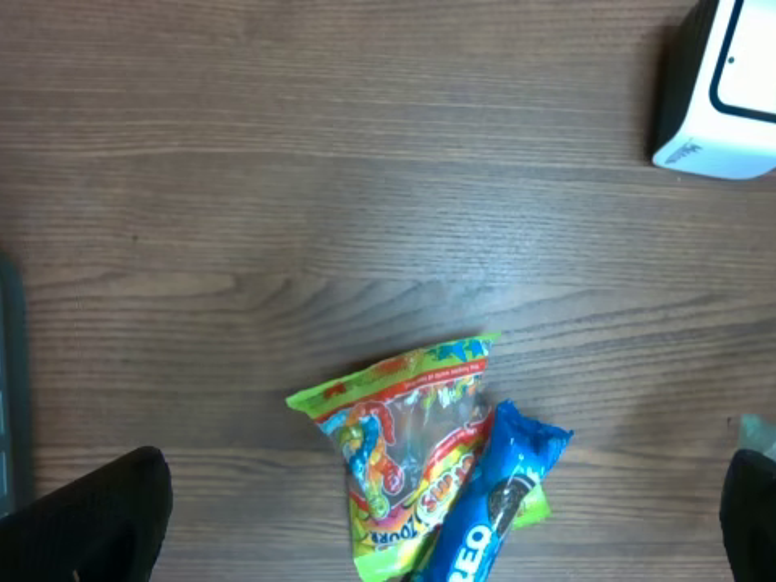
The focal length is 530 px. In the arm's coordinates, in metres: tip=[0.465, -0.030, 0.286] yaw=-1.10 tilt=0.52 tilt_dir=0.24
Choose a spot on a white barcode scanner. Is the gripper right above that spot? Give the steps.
White barcode scanner: pixel (754, 49)
Where the gripper would land: (388, 362)
Offset right in the image ~ 0.233 m
Offset up in the image ~ 0.206 m
Image right, in the arm's axes = (cos(yaw), sin(yaw)) = (cos(-1.10), sin(-1.10)) = (0.454, -0.891)
Image up, in the arm's axes = (-sin(yaw), cos(yaw)) = (0.891, 0.454)
Move = offset right * image right + offset up * image up = 0.233 * (0.454, -0.891) + 0.206 * (0.891, 0.454) = (0.289, -0.114) m
Goal = tip + move = (0.465, -0.030) + (0.289, -0.114) = (0.754, -0.144) m
Length of the move = sqrt(0.289**2 + (-0.114)**2) = 0.311 m
Lined up (within 0.02 m)? 0.311 >= 0.02, so no
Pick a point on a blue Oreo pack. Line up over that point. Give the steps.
Blue Oreo pack: pixel (527, 443)
Where the gripper would land: (388, 362)
Offset right in the image ~ 0.090 m
Offset up in the image ~ -0.053 m
Image right, in the arm's axes = (cos(yaw), sin(yaw)) = (cos(-1.10), sin(-1.10)) = (0.454, -0.891)
Image up, in the arm's axes = (-sin(yaw), cos(yaw)) = (0.891, 0.454)
Move = offset right * image right + offset up * image up = 0.090 * (0.454, -0.891) + (-0.053) * (0.891, 0.454) = (-0.006, -0.104) m
Goal = tip + move = (0.465, -0.030) + (-0.006, -0.104) = (0.459, -0.134) m
Length of the move = sqrt((-0.006)**2 + (-0.104)**2) = 0.104 m
Already lined up (within 0.02 m)? 0.104 >= 0.02, so no
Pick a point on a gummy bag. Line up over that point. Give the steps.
Gummy bag: pixel (401, 413)
Where the gripper would land: (388, 362)
Offset right in the image ~ 0.008 m
Offset up in the image ~ -0.031 m
Image right, in the arm's axes = (cos(yaw), sin(yaw)) = (cos(-1.10), sin(-1.10)) = (0.454, -0.891)
Image up, in the arm's axes = (-sin(yaw), cos(yaw)) = (0.891, 0.454)
Move = offset right * image right + offset up * image up = 0.008 * (0.454, -0.891) + (-0.031) * (0.891, 0.454) = (-0.024, -0.021) m
Goal = tip + move = (0.465, -0.030) + (-0.024, -0.021) = (0.441, -0.051) m
Length of the move = sqrt((-0.024)**2 + (-0.021)**2) = 0.032 m
Already lined up (within 0.02 m)? 0.032 >= 0.02, so no
